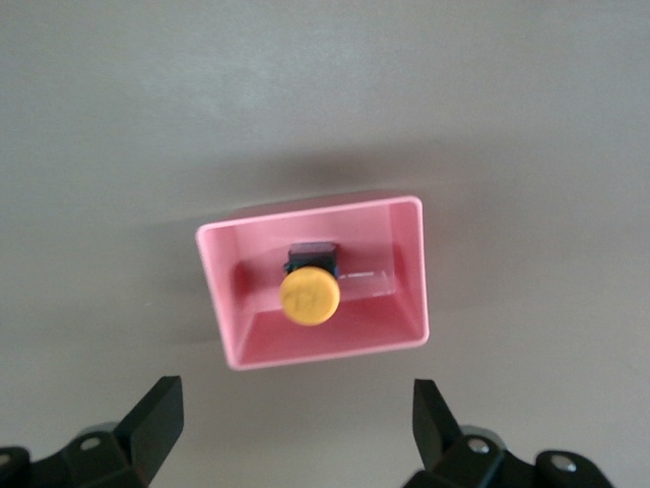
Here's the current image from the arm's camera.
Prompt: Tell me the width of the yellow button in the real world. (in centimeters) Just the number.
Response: 3.8

